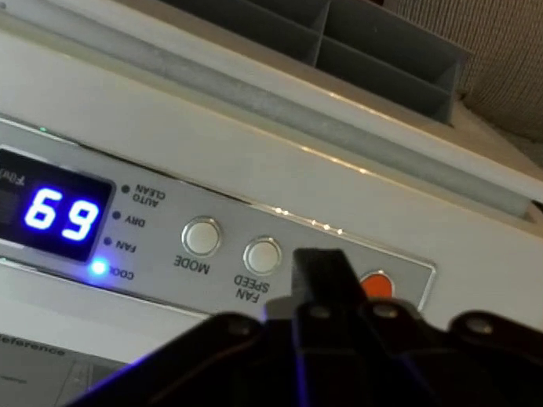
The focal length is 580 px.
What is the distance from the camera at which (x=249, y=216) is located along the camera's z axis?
0.719ft

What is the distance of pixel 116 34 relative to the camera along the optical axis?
0.203 metres

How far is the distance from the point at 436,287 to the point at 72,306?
15.1 centimetres

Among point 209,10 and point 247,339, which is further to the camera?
point 209,10

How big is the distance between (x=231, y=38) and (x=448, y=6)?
407 millimetres

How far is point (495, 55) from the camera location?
592 millimetres

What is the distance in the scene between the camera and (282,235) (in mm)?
225

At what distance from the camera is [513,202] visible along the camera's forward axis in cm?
27.3

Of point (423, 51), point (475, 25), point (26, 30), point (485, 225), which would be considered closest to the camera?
point (26, 30)

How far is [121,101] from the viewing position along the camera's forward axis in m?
0.196

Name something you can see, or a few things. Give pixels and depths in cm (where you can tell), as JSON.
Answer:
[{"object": "fan speed button", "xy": [262, 256], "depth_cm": 22.4}, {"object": "orange-red button", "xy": [377, 285]}]

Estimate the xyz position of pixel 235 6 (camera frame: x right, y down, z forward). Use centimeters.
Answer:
(-1.6, -8.9, 26.1)

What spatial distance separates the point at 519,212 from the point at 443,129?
0.182 feet

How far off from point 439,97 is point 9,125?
0.693 feet

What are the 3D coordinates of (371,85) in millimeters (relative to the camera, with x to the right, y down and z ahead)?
(49, -59, 292)

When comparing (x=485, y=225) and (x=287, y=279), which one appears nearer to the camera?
(x=287, y=279)

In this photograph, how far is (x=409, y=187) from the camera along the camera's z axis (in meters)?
0.237

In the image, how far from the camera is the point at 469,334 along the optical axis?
0.122 metres
